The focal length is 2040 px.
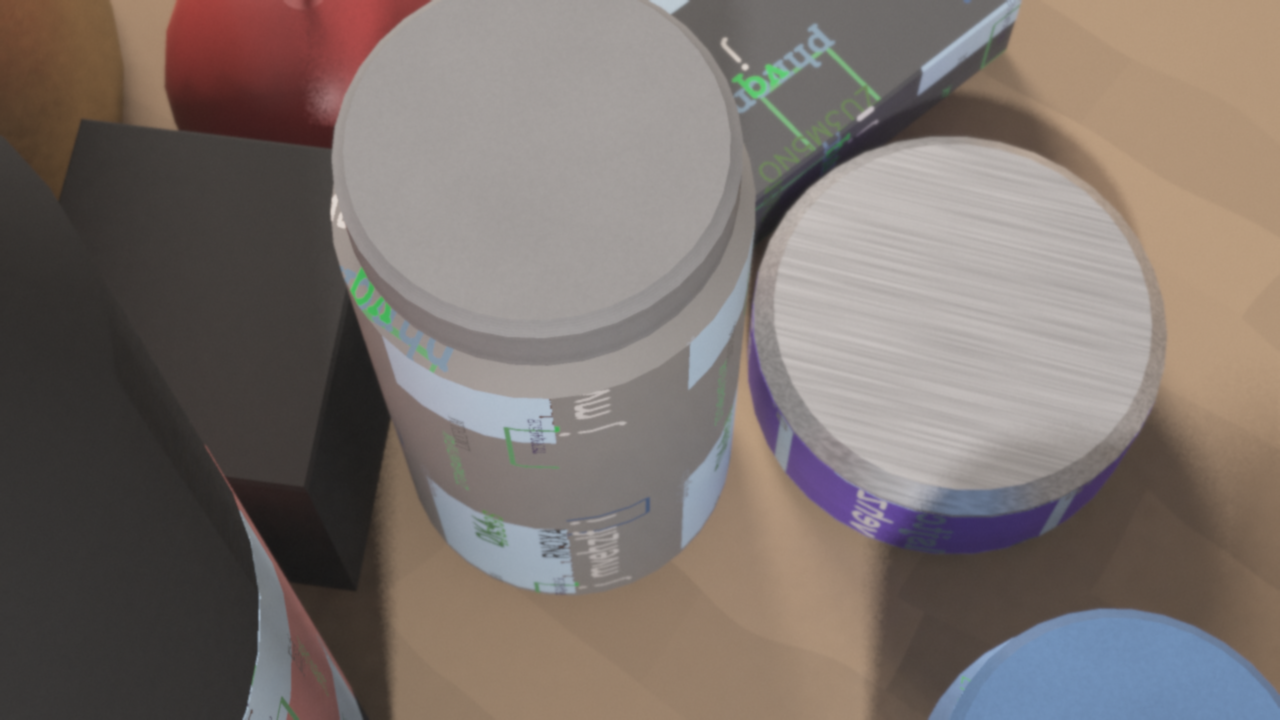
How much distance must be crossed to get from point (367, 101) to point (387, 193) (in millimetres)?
16

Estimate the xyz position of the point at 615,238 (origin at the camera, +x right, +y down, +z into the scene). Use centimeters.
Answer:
(-0.4, -1.8, 30.6)

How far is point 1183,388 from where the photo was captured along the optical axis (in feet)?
1.463

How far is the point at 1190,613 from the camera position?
1.401 ft

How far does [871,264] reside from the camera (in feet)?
1.376

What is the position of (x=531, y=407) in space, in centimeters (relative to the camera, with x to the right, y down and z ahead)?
(-1.7, 0.8, 32.2)

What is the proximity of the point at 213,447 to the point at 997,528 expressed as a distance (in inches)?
6.18

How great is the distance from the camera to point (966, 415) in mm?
407

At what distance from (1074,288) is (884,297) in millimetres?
39

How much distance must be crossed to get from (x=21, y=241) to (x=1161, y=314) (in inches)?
10.97

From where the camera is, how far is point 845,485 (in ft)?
1.343

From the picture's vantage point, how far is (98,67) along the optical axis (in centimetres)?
44.9

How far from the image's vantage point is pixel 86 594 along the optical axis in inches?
7.66

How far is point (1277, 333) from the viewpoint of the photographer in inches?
17.75

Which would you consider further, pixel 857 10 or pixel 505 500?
pixel 857 10

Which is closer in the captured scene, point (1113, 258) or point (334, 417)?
point (334, 417)

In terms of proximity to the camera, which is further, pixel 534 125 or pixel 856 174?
pixel 856 174

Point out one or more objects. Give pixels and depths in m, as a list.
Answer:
- jar (550, 277): 0.304 m
